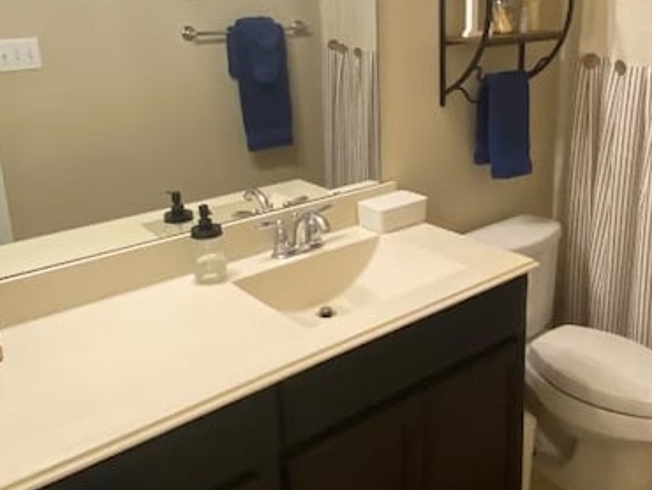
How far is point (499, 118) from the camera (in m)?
2.059
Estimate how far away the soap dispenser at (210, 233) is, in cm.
151.9
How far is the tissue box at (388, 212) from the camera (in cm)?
185.4
